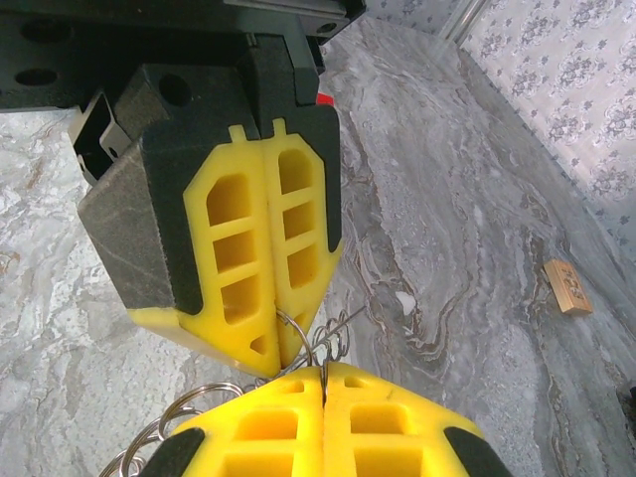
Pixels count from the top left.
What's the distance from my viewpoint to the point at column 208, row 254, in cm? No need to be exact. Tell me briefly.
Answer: Depth: 8 centimetres.
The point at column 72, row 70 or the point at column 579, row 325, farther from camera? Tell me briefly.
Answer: The point at column 579, row 325 is deeper.
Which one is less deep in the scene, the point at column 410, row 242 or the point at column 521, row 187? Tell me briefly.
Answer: The point at column 410, row 242.
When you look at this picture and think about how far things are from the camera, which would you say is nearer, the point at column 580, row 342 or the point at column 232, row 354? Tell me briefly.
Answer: That's the point at column 232, row 354.
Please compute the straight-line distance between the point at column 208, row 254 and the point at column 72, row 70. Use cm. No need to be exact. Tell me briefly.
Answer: I'd say 4 centimetres.
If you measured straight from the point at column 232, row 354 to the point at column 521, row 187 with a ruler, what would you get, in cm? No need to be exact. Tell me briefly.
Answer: They're about 54 centimetres apart.
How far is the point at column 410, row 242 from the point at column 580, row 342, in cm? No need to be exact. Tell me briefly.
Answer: Best guess: 20 centimetres.
